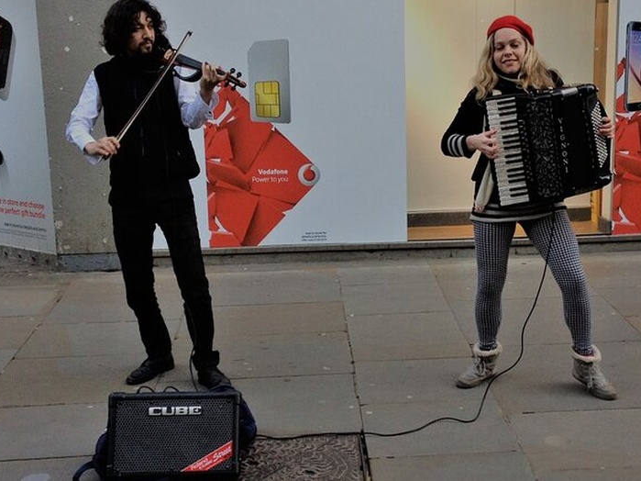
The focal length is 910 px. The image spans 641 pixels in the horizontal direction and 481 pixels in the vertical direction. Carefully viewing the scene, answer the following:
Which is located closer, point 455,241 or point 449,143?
point 449,143

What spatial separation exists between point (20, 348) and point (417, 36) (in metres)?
4.18

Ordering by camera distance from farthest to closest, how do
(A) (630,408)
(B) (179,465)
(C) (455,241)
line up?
(C) (455,241) → (A) (630,408) → (B) (179,465)

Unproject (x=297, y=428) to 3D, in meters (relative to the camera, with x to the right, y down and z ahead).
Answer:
(-0.10, 0.85, 4.16)

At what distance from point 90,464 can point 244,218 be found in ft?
11.6

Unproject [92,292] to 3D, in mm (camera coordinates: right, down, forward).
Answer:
(-1633, 371, 6542)

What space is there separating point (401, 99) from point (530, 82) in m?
2.76

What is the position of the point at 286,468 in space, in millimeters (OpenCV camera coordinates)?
(-141, 945, 3786)

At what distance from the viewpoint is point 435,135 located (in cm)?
785

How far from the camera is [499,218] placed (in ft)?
14.0

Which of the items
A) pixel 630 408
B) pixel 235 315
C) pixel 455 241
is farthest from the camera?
pixel 455 241

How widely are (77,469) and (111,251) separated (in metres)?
3.36

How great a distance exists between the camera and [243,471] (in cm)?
377

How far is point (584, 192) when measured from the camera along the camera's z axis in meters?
4.17

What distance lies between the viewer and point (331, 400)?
447 centimetres

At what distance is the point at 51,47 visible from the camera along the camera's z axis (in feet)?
22.0

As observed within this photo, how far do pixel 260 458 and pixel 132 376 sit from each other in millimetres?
1175

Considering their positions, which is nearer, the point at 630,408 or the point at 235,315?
the point at 630,408

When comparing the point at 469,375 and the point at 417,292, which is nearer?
the point at 469,375

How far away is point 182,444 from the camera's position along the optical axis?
360 centimetres

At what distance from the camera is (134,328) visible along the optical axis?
226 inches

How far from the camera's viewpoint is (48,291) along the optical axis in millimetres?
6599

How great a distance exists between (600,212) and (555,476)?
4.23 meters
